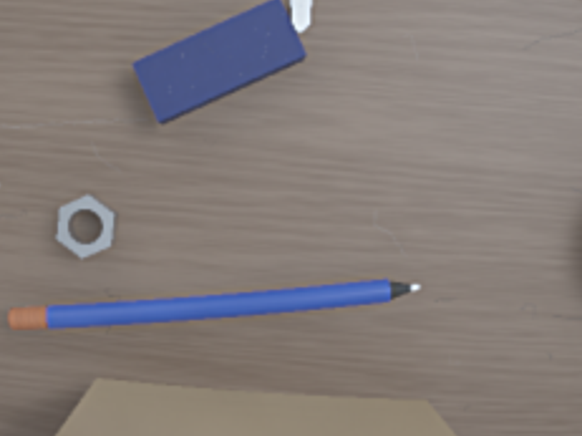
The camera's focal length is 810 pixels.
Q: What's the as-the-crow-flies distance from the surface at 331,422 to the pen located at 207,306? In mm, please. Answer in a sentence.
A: Measured point to point, the surface at 331,422 and the pen located at 207,306 are 59 mm apart.
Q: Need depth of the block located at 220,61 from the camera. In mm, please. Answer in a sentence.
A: The range from the camera to the block located at 220,61 is 268 mm.
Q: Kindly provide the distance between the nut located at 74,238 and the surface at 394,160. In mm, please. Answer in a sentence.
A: The estimated distance from the surface at 394,160 to the nut located at 74,238 is 117 mm.
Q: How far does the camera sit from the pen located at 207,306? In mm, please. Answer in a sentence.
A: The photo places the pen located at 207,306 at a depth of 280 mm.
